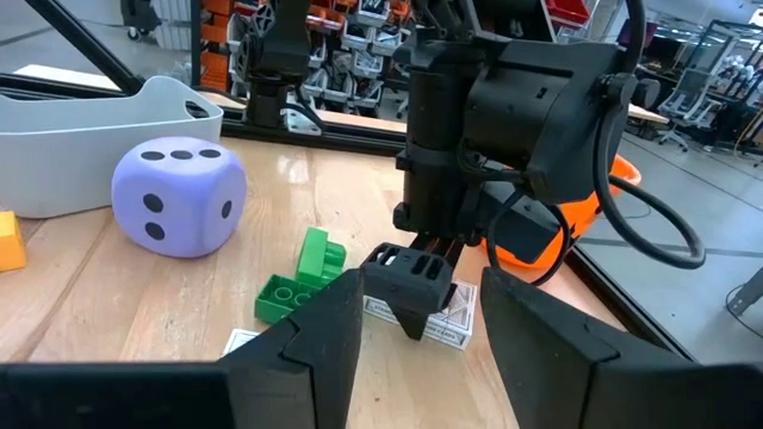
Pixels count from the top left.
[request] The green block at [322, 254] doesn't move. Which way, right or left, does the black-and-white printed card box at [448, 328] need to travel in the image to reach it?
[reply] left
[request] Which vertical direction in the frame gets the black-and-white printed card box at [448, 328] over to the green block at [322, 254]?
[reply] up
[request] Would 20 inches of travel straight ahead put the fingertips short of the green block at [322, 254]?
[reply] no
